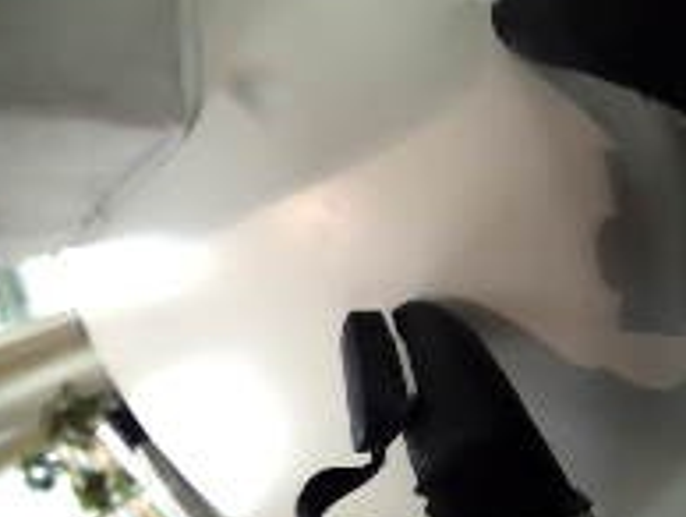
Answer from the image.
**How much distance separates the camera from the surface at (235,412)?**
Somewhere near 3.5 inches.

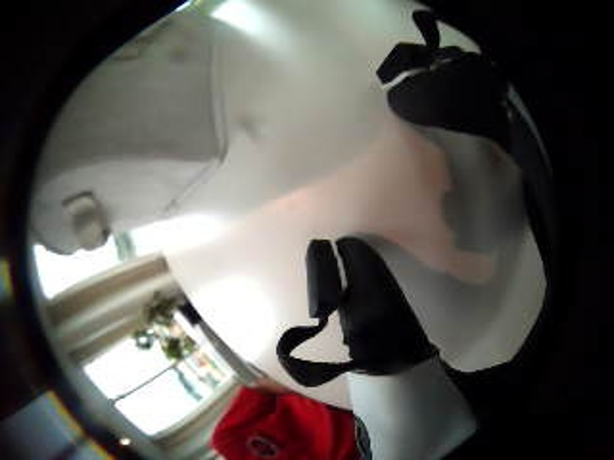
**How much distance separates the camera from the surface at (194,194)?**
Somewhere near 3.9 inches.

